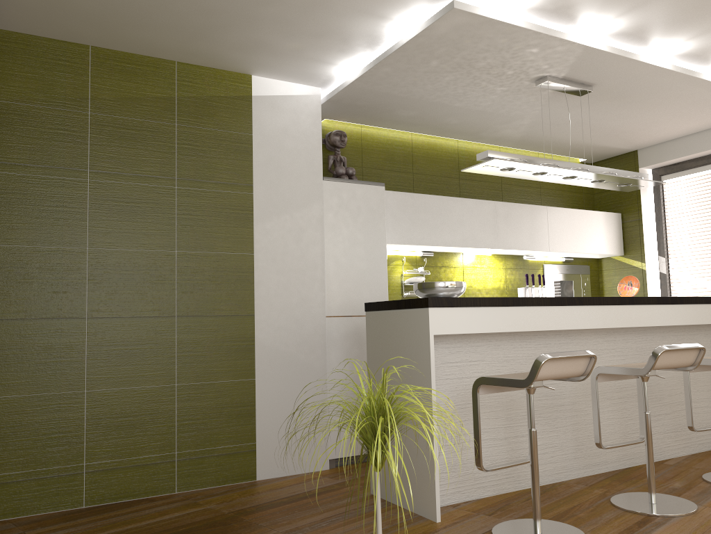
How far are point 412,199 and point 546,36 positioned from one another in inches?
68.7

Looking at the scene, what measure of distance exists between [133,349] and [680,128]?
16.1 ft

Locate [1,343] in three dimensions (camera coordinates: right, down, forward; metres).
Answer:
(-1.96, 0.42, 3.41)

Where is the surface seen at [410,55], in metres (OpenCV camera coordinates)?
(0.35, -1.32, 3.86)

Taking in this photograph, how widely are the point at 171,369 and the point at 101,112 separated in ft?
5.37

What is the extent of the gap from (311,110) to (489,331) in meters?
2.15

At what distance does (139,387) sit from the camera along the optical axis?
374 centimetres

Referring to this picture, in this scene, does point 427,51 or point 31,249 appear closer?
point 31,249

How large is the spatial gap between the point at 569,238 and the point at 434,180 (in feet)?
4.82

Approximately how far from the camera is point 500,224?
5486 mm

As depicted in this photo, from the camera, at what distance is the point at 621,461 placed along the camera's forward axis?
162 inches

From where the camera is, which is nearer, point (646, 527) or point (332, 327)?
point (646, 527)

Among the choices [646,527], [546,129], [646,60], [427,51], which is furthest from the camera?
[546,129]

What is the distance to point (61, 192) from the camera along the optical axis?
143 inches

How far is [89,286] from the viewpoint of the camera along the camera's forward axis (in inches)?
144

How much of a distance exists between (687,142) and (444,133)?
232cm

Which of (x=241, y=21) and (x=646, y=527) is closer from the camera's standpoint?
(x=646, y=527)

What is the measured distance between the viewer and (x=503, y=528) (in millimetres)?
2949

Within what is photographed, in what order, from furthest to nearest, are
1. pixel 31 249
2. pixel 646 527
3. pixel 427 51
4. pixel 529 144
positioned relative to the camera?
pixel 529 144 > pixel 427 51 > pixel 31 249 > pixel 646 527

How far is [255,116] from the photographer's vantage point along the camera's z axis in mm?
4280

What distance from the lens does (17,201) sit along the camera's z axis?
3.51m

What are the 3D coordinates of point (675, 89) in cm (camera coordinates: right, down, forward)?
(236, -131, 455)

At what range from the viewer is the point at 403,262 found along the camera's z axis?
5.34 metres
